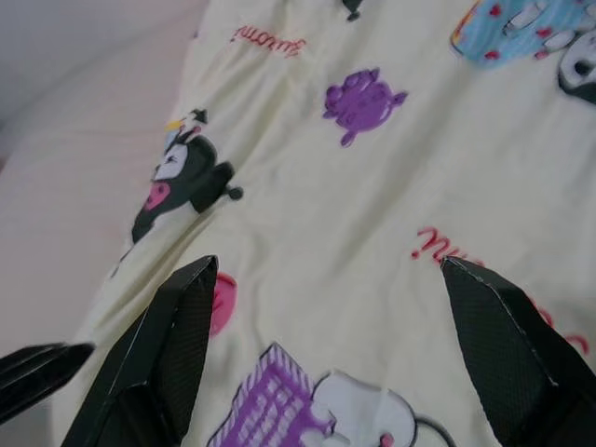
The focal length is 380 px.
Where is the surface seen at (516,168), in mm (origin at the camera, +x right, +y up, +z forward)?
(183, 41, 317)

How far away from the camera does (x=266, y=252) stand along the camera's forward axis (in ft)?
1.385

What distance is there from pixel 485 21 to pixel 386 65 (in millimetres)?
111

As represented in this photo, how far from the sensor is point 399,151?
0.395 m

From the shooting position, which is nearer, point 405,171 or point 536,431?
point 536,431

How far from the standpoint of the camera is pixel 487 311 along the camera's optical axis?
8.8cm

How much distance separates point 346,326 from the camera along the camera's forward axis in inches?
13.39

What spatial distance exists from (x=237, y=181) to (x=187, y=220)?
0.079m

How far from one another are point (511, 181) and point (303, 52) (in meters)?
0.364

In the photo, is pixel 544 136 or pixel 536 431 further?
pixel 544 136

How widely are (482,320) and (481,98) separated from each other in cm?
33.9

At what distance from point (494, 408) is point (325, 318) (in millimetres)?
278

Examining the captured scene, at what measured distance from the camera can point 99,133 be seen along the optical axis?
88.2 cm

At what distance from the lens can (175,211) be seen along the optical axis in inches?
18.18

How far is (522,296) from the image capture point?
86 millimetres

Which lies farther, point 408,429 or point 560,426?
point 408,429

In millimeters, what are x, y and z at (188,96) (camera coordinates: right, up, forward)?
(-165, 181, 567)

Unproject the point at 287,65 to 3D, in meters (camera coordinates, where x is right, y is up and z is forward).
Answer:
(-0.017, 0.224, 0.561)

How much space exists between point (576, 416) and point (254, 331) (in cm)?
34.6

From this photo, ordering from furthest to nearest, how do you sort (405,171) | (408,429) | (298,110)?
(298,110)
(405,171)
(408,429)

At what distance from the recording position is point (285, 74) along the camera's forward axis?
0.551 metres

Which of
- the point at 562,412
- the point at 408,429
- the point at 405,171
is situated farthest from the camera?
the point at 405,171

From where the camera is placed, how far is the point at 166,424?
0.071 m
